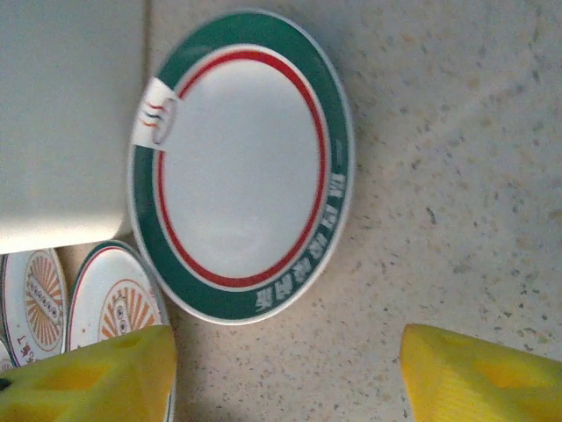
**How far is the spot at (138, 162) from where the picture was taken? Give it in m.**
Measured from the camera, the spot at (138, 162) is 0.251 meters away.

**The green-rimmed plate at pixel (241, 168) is less than 0.52 meters from camera, true? (Y/N)**
Y

**Please compute the straight-line distance between the green-rimmed plate at pixel (241, 168) and the spot at (329, 401). Give it in m.**
A string stretched from the green-rimmed plate at pixel (241, 168) to the spot at (329, 401) would measure 0.139 meters.

**Would you say the spot at (410, 368) sits under 0.17 meters away from the camera? (Y/N)**
Y

